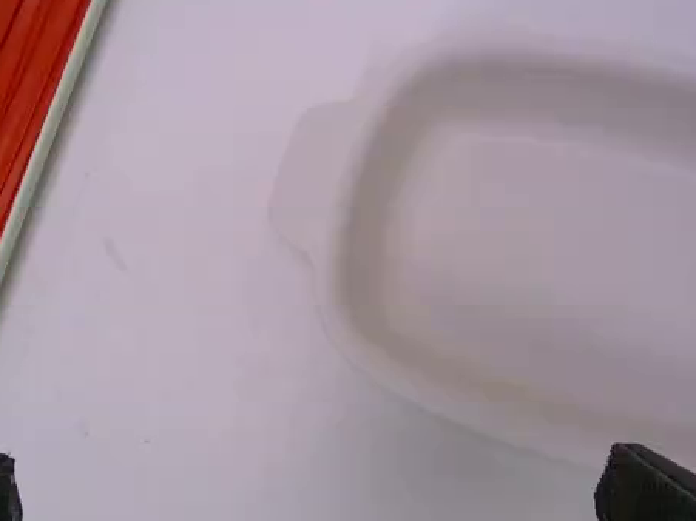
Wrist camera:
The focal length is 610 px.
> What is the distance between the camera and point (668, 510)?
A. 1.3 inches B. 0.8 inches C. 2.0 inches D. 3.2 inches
D
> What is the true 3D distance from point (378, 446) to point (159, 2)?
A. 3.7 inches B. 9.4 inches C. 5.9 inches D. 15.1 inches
B
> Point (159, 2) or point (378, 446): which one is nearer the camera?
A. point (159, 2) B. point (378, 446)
B
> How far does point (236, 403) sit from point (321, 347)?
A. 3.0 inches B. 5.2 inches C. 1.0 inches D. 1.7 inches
D
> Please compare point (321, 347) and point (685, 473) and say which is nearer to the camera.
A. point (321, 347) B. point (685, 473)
B
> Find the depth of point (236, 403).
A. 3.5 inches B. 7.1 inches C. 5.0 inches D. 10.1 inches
D
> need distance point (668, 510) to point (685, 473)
0.2 inches
